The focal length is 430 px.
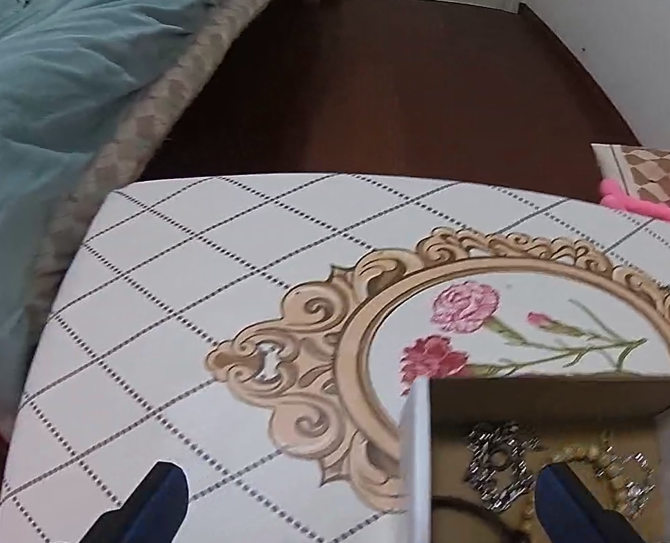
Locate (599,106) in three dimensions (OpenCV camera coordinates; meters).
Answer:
(0.917, -0.637, 1.222)

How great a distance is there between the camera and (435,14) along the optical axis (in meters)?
1.765

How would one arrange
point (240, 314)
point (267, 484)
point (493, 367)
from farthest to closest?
1. point (240, 314)
2. point (493, 367)
3. point (267, 484)

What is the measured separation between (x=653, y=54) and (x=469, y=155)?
0.704 meters

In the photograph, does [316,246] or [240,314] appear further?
[316,246]

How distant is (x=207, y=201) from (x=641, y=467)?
1.195 feet

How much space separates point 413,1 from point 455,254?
217.5cm

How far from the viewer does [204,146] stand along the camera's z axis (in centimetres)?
110.5

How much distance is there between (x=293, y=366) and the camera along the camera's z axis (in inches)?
9.52

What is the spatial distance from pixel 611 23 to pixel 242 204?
1.517 metres

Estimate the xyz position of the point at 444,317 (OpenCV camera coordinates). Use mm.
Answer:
(69, 28, 258)

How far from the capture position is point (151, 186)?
1.134 ft

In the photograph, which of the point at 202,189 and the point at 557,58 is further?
the point at 557,58

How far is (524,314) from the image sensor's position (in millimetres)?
257

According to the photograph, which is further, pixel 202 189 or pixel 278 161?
pixel 278 161

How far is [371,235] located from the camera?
0.299 meters

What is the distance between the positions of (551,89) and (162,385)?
1.616 m

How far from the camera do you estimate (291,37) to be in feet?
5.104

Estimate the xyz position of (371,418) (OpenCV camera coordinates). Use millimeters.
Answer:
(20, 80, 222)

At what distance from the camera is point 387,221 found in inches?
12.07

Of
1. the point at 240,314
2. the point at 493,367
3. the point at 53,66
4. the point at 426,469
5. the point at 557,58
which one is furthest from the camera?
the point at 557,58

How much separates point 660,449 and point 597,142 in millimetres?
1274

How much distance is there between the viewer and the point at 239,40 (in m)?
1.564
